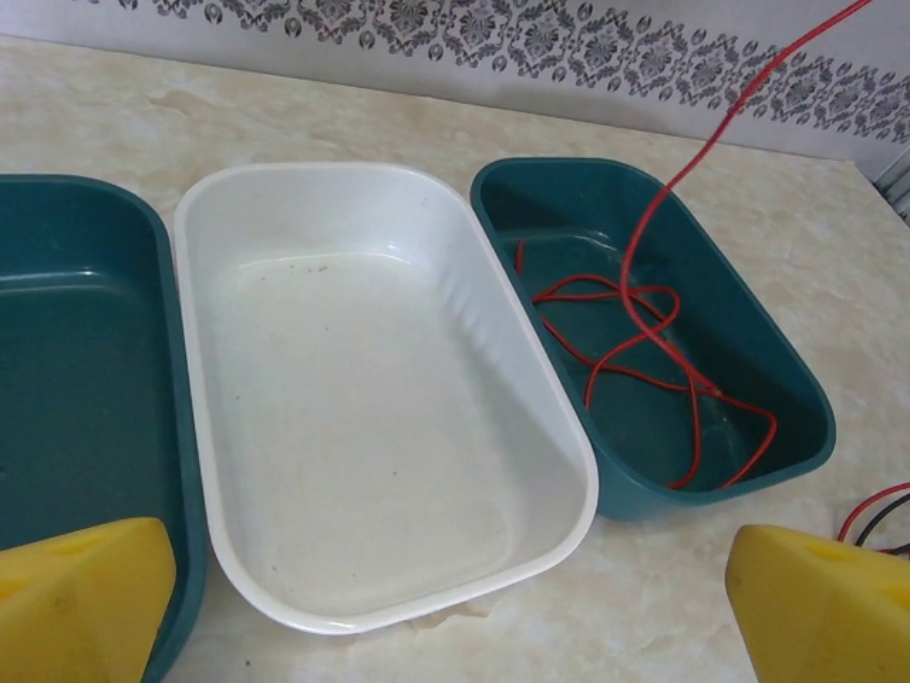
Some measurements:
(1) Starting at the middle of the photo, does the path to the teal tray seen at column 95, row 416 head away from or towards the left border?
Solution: towards
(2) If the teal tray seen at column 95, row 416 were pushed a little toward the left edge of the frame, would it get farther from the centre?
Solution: yes
